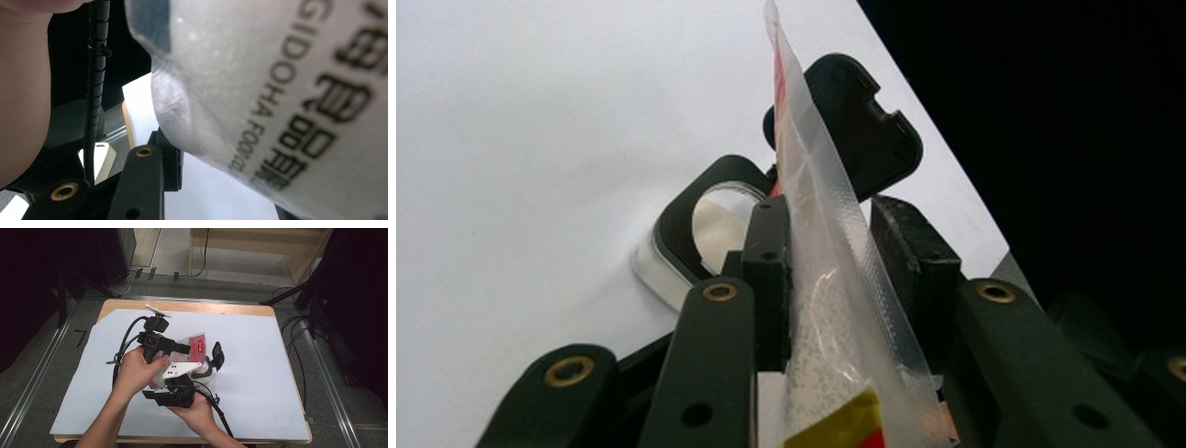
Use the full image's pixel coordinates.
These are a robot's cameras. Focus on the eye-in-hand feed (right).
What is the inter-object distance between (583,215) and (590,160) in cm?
3.9

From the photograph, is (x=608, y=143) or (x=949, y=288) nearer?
(x=949, y=288)

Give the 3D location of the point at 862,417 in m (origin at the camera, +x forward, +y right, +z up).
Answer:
(0.070, 0.013, -0.034)

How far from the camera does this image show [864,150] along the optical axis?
206 mm

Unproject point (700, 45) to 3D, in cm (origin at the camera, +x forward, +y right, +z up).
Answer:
(34.1, -7.5, 15.0)

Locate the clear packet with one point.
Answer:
(819, 280)

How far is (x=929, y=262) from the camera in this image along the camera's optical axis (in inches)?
3.10

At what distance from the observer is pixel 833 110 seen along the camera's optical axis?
0.202m

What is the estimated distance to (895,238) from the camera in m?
0.091

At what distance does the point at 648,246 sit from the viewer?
222mm

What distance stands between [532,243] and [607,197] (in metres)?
0.052

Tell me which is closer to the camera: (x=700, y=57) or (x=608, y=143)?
(x=608, y=143)

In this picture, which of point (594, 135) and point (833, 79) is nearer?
point (833, 79)

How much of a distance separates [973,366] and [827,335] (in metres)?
0.027

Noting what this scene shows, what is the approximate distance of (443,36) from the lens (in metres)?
0.245

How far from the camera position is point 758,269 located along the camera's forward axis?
0.080m

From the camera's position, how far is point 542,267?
237mm

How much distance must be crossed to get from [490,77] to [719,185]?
0.168 metres
